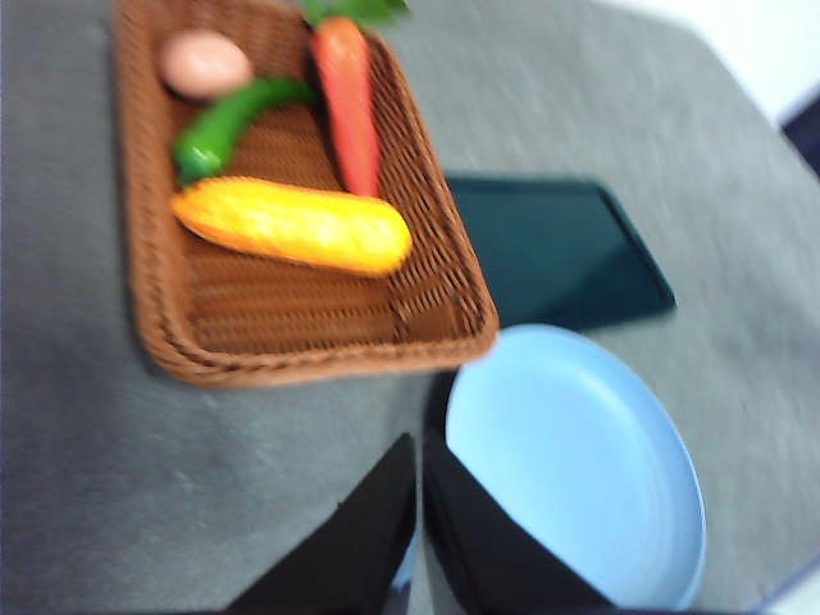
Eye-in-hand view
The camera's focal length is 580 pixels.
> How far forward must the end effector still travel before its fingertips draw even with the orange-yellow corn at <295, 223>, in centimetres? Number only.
22.5
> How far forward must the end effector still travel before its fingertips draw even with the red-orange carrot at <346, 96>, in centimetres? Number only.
33.4
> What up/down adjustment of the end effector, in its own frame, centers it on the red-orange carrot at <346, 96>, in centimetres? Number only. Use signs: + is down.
-6.7
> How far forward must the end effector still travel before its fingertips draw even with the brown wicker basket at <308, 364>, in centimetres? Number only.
14.7
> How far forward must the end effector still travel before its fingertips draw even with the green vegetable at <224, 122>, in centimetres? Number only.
28.1
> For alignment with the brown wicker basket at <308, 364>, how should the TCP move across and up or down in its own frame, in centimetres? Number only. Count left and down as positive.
5.5, 5.2
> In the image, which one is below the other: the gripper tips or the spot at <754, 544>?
the spot at <754, 544>
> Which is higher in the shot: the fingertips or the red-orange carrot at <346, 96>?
the red-orange carrot at <346, 96>
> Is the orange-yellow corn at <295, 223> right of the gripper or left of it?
left
